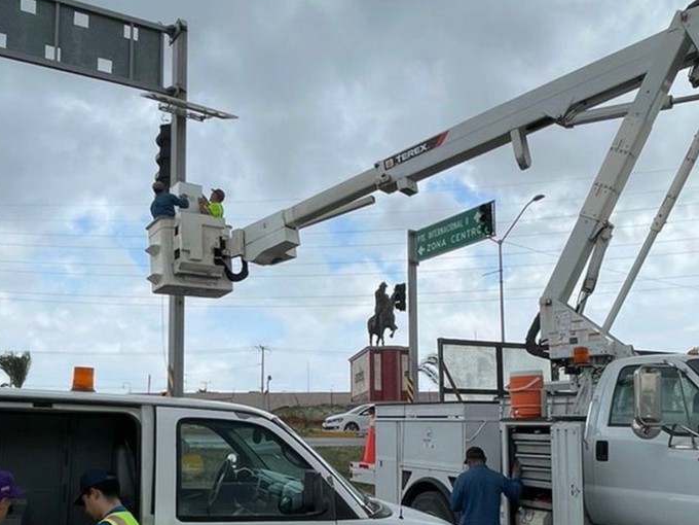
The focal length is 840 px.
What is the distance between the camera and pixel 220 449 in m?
4.53

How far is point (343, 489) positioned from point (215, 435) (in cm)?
80

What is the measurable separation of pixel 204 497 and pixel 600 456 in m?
3.92

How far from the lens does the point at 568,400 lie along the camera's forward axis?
7.99 meters

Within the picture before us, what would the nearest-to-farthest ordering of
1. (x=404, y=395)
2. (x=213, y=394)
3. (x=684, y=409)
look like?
1. (x=684, y=409)
2. (x=404, y=395)
3. (x=213, y=394)

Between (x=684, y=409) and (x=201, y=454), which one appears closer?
(x=201, y=454)

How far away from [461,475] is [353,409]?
33739 millimetres

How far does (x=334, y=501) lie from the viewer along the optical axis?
4570 mm

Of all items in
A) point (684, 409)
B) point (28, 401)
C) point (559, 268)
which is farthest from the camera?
point (559, 268)

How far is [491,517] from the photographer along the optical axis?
7.13 meters

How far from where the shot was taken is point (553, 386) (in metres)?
8.32

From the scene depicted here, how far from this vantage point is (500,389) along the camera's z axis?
34.5 ft

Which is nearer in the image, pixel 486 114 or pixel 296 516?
pixel 296 516

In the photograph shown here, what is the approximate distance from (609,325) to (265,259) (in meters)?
4.04

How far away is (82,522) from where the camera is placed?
496 cm

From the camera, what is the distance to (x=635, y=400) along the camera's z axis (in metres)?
6.32

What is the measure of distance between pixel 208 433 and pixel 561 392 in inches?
182

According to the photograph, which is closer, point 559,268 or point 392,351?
point 559,268

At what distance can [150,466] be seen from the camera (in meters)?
4.21

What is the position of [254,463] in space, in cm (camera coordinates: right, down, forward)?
(-53, 111, 459)

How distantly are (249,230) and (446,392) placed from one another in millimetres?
3152

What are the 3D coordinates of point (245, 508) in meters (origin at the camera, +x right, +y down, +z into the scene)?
(-0.56, 1.31, 4.42)

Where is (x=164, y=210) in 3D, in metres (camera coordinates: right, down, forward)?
(-2.06, -0.58, 9.26)
